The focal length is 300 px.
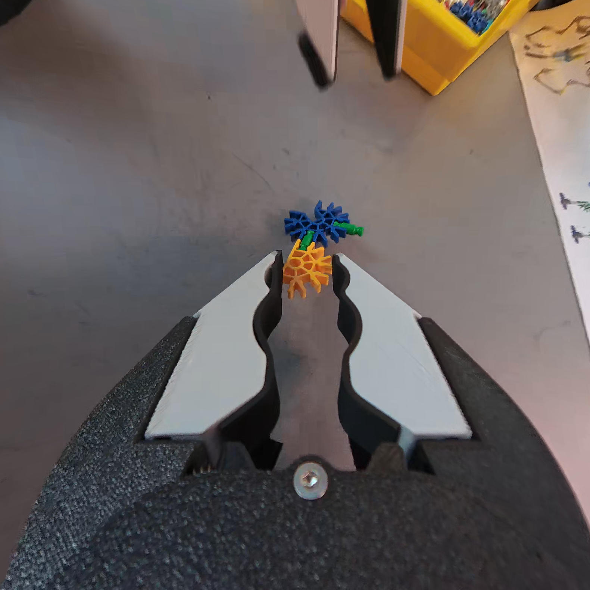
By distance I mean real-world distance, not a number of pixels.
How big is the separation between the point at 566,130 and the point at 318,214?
273 millimetres

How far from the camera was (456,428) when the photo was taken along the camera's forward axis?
63 mm

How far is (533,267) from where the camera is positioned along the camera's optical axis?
212mm

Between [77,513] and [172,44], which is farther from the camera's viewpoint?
[172,44]

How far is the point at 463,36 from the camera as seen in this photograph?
18.8 cm

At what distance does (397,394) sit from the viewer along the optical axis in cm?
7.1

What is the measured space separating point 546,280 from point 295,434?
0.210 metres

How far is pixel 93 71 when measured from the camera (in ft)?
0.619

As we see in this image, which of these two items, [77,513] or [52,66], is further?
[52,66]

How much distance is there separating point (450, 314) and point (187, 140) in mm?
198

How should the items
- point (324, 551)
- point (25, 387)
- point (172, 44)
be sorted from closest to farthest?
point (324, 551)
point (25, 387)
point (172, 44)

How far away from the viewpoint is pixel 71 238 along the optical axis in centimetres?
15.9

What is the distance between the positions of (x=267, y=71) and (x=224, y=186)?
105 millimetres

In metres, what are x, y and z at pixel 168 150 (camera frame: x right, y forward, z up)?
(-0.074, 0.183, 0.087)

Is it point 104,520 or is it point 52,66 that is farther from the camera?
point 52,66

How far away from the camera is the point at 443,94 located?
0.811 ft

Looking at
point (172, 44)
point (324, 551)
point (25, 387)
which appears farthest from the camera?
point (172, 44)

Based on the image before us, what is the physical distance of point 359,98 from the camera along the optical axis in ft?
0.745

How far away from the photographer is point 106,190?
0.169 metres

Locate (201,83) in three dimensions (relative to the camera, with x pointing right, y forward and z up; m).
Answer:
(-0.061, 0.202, 0.141)

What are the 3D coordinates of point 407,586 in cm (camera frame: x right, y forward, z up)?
(1.6, 4.1, -4.0)

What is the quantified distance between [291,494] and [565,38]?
0.478 m

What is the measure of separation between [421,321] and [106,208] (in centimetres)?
16.8
